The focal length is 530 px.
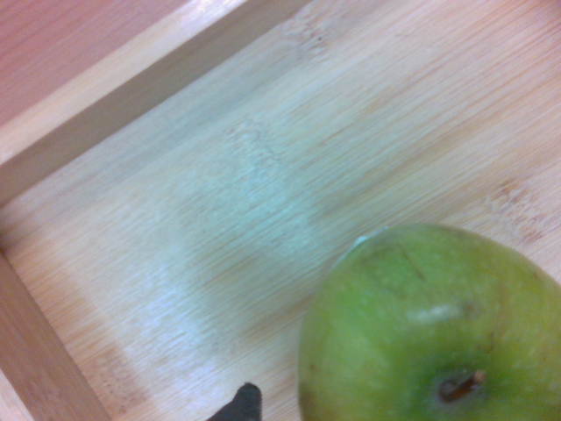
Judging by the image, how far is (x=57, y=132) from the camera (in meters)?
0.146

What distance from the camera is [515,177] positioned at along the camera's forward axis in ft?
0.564

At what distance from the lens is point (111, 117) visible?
16.0cm

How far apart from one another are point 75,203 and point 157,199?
1.06 inches

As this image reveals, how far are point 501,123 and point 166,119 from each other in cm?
10.9

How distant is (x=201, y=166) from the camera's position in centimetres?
17.6

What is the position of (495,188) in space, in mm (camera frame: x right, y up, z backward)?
(69, 6, -172)

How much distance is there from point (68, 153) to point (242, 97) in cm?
5.7

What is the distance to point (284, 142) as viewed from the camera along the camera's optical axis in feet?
0.573

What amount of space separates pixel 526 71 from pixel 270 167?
87 mm

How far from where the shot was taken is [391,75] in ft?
0.565

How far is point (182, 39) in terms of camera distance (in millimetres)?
140

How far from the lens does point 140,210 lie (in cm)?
17.7

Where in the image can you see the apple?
[429,333]

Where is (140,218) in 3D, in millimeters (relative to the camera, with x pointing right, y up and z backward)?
(-47, -4, -177)
